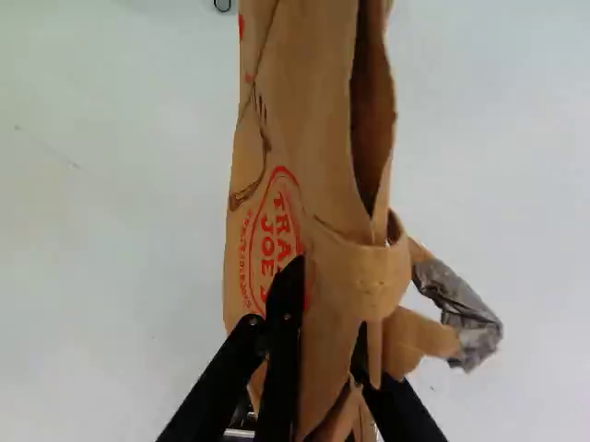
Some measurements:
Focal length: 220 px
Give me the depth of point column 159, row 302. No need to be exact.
32 in
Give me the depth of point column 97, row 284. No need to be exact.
32 in
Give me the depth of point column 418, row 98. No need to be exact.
33 in
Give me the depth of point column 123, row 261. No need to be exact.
32 in
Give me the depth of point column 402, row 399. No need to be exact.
4 in
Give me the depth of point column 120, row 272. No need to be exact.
32 in
